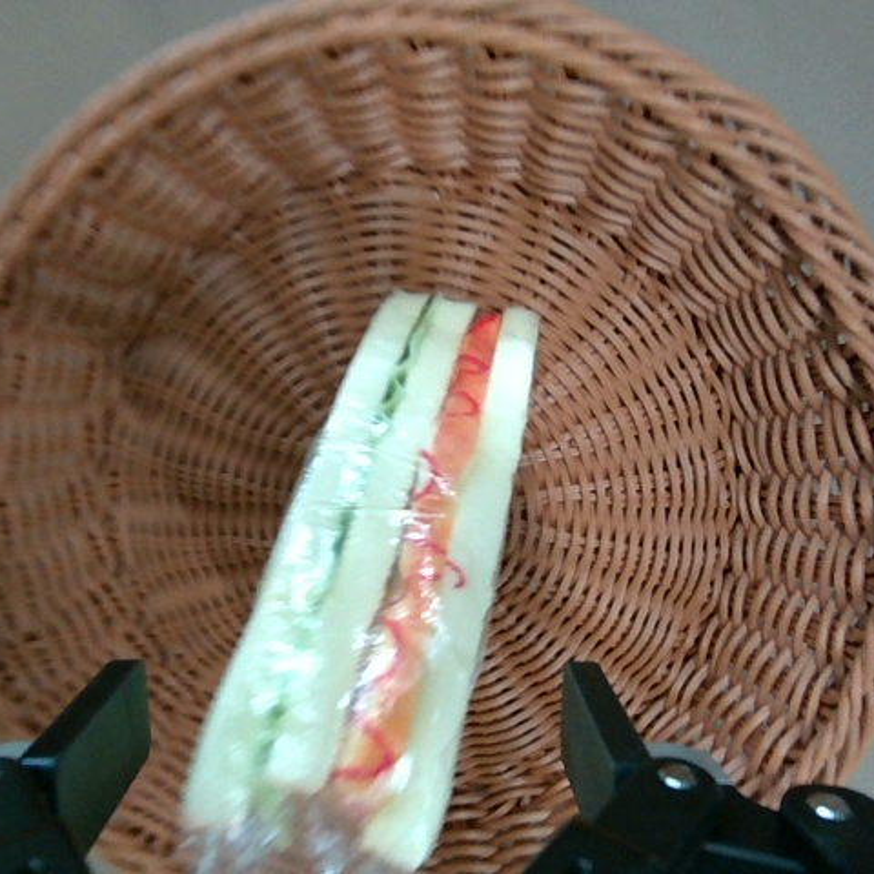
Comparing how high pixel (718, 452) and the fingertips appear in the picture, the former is higher.
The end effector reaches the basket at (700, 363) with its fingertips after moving 10.5 centimeters to the right, 6.8 centimeters up and 7.6 centimeters forward.
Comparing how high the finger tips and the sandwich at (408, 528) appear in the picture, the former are lower.
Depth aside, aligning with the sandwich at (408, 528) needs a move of 1.1 centimeters to the right and 3.2 centimeters up.
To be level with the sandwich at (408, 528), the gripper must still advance 0.9 centimeters.
